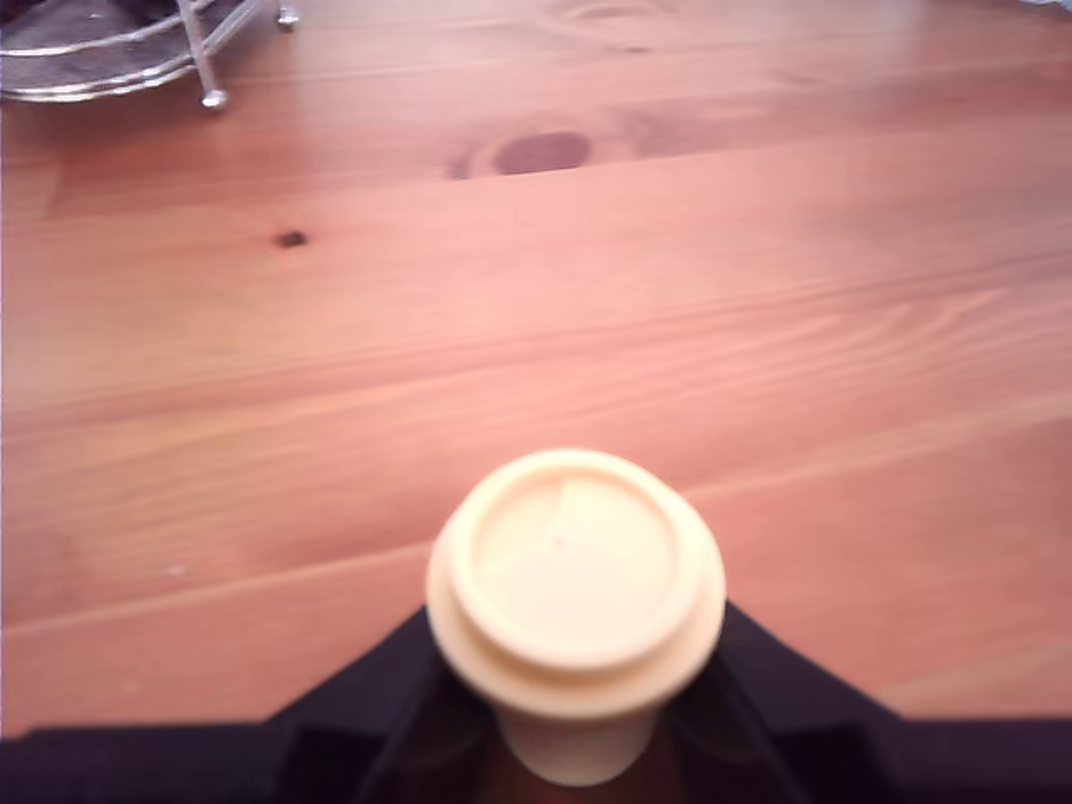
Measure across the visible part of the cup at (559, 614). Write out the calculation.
Actual size: about 3.2 cm
Edge pixels: (493, 709), (656, 479)
Size in the image = sqrt((656 - 493)^2 + (709 - 479)^2) = 282 px
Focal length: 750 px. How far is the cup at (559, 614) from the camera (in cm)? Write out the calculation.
Depth = focal length * actual size / size in the image = 750 * 3.2 / 282 = 8.5 cm
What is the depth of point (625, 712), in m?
0.077
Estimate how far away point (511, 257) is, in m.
0.216
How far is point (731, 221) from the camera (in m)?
0.230
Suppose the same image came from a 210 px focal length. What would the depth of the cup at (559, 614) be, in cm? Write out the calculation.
Depth = focal length * actual size / size in the image = 210 * 3.2 / 282 = 2.4 cm
